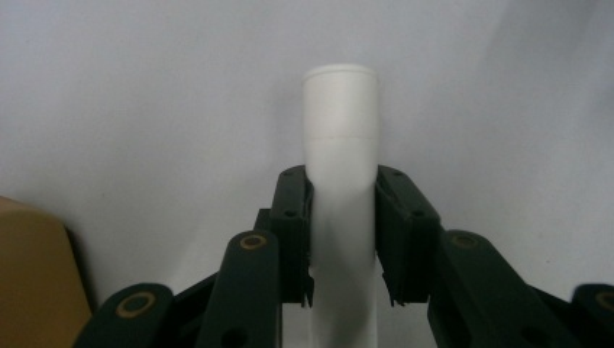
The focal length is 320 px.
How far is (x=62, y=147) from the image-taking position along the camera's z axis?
11.7 cm

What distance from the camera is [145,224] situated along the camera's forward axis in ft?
0.372

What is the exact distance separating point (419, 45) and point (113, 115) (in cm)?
11.8

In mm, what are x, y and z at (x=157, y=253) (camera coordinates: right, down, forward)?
(-54, 28, 112)

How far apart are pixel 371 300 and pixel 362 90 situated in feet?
0.184

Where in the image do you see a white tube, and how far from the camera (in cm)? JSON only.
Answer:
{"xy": [341, 190], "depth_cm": 7.8}

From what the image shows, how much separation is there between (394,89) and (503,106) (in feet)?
0.131

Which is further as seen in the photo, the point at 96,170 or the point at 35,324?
the point at 96,170

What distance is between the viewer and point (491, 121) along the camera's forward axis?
11.3cm

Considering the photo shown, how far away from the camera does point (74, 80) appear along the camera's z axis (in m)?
0.120

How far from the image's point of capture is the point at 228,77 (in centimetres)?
11.8

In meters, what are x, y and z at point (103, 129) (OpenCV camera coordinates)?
(-0.077, -0.017, 0.117)

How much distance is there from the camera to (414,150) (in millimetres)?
113

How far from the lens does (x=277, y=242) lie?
0.223ft

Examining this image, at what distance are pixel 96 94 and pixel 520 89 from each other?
15.9cm

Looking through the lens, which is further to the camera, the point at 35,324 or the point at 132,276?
the point at 132,276

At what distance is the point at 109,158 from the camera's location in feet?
0.381
